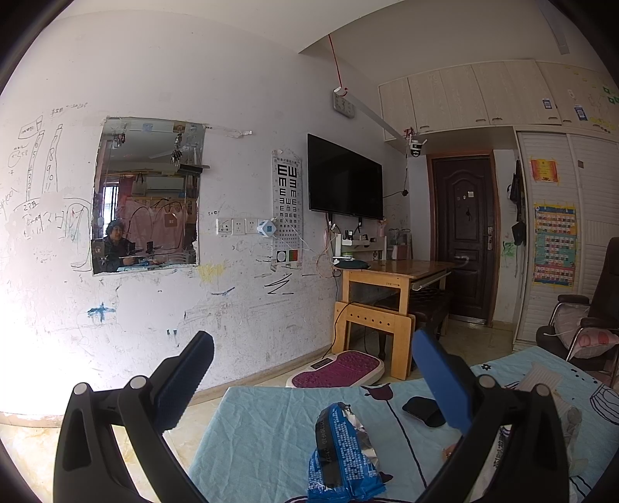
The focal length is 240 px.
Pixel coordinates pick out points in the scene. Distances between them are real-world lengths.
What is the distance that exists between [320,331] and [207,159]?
1.425m

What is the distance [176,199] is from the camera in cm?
102.4

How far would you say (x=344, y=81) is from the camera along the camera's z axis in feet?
6.003

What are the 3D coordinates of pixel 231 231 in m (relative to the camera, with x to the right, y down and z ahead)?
(-0.437, -0.181, 1.260)

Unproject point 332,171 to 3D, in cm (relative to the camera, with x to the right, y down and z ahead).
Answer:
(16.4, -69.0, 167.6)

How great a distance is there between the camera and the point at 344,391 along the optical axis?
11.39 inches

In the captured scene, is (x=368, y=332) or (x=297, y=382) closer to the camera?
(x=297, y=382)

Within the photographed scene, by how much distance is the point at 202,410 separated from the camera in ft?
3.520

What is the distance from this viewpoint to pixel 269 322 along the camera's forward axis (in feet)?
4.833

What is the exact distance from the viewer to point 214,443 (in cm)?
18.0

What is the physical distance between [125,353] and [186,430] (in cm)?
50.3

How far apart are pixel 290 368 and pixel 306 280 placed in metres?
0.645

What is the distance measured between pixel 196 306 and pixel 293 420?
3.552 feet

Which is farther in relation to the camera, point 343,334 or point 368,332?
point 368,332

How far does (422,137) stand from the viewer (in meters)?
2.052

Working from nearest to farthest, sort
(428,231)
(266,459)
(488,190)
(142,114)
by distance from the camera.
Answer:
(266,459) → (142,114) → (488,190) → (428,231)

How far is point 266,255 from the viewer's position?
142.5 centimetres

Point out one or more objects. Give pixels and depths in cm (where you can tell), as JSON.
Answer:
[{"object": "light-blue tablecloth", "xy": [267, 430], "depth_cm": 21.4}, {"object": "crumpled blue snack wrapper", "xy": [342, 460]}, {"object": "purple scale", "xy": [341, 367], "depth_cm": 144.2}]
